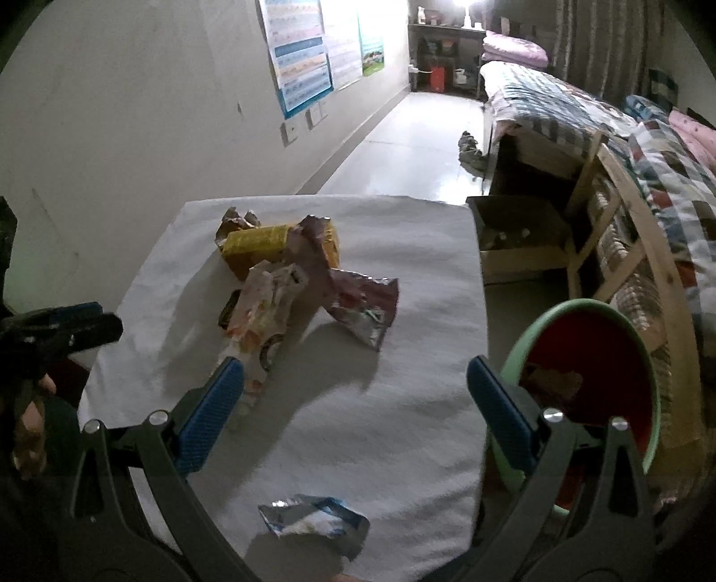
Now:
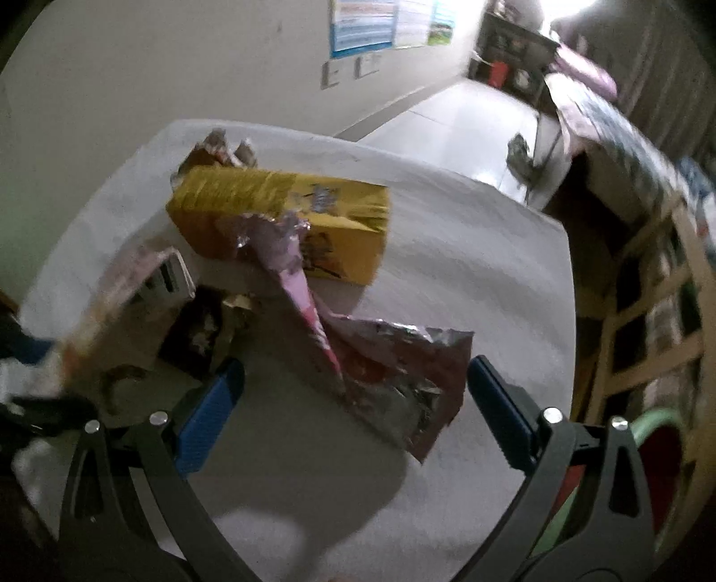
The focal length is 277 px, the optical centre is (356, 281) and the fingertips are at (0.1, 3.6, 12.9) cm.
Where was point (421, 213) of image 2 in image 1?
[362, 228]
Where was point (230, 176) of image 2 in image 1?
[252, 233]
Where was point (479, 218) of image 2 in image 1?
[399, 219]
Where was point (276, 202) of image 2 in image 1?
[280, 241]
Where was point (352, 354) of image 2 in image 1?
[340, 291]
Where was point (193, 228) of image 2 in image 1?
[240, 263]
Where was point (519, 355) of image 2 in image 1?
[431, 287]
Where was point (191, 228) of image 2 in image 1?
[238, 263]
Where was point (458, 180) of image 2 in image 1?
[384, 200]
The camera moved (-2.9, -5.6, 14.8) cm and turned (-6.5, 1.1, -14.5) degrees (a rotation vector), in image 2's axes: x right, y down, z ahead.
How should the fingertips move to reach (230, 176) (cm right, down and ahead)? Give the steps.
Match in image 1: (252, 233)
Lens distortion: too large to triangulate
Depth ≈ 14.2 cm
Right of the camera ≈ -7.4 cm
Down from the camera ≈ -6.2 cm
From the fingertips = (right, down, depth) - fingertips = (-7.4, -6.2, 14.2) - (0.1, 3.6, 12.9) = (-7.5, -9.8, 1.3) cm
Would closing now pinch that exact spot? no
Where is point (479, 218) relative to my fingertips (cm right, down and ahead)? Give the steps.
Match in image 1: (399, 219)
Lens distortion: too large to triangulate
Depth ≈ 21.9 cm
Right of the camera ≈ 10.7 cm
Down from the camera ≈ -5.5 cm
From the fingertips = (right, down, depth) - fingertips = (10.7, -5.5, 21.9) - (0.1, 3.6, 12.9) = (10.6, -9.1, 9.0) cm
Would closing now pinch that exact spot? no
